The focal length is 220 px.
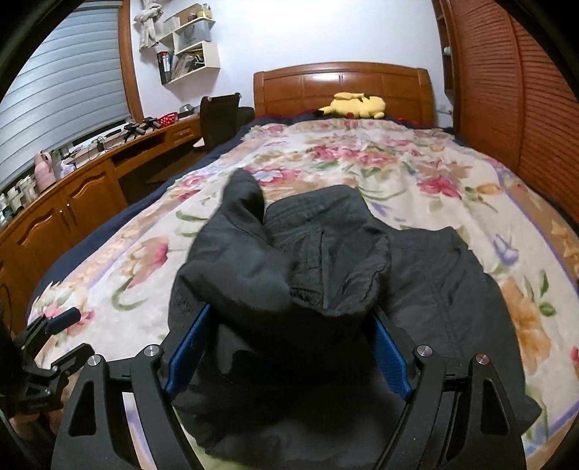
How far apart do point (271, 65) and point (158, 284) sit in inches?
72.04

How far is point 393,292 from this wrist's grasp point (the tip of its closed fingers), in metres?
0.133

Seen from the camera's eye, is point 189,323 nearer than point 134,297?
Yes

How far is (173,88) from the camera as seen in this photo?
157.2cm

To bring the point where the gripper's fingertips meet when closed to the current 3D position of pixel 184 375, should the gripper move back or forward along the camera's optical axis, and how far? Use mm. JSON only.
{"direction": "back", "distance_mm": 62}

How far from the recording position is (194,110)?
172.6cm

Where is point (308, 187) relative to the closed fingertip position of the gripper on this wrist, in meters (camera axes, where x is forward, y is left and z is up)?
(0.417, -0.047, 0.169)

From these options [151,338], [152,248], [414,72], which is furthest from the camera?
[414,72]

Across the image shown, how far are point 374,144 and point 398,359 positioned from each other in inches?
37.52

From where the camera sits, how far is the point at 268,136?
1.189 m

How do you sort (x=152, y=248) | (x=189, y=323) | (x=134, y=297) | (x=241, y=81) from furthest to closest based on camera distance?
1. (x=241, y=81)
2. (x=152, y=248)
3. (x=134, y=297)
4. (x=189, y=323)

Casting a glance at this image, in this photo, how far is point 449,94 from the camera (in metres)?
1.077

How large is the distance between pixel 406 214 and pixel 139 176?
4.770 ft

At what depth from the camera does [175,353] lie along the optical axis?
0.068m

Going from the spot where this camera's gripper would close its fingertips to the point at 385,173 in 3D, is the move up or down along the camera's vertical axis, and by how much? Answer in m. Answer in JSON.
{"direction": "up", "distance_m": 0.218}

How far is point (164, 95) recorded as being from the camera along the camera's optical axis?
1501 millimetres

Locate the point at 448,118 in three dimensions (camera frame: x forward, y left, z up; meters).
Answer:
(1.218, -1.234, 0.950)

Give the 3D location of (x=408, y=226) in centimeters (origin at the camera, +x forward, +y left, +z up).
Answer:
(35.2, -20.8, 2.6)

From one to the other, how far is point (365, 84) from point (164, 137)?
1.460m

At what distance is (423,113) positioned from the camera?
122.7 cm

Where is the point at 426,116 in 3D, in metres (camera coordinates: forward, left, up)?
(1.226, -1.004, 0.906)

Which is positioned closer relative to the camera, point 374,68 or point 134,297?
point 134,297

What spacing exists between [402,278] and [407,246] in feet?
0.192

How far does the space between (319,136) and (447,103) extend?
3.903 ft

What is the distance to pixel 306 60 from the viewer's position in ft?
4.339

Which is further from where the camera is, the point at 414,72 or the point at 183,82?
the point at 183,82

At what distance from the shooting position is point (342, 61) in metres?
1.253
